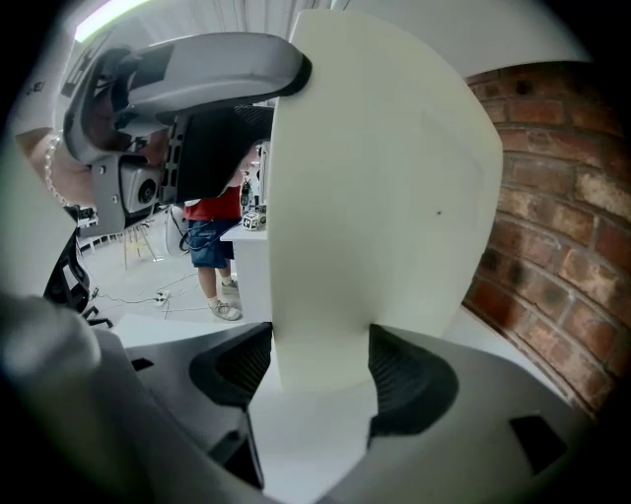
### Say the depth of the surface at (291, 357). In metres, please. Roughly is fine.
0.09 m.

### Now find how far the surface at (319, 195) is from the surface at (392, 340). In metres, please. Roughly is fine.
0.08 m.

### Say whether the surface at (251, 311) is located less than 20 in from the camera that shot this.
No.

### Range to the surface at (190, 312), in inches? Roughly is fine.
40 in.

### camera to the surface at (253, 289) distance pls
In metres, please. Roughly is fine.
0.79 m.

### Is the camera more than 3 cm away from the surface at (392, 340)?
Yes.

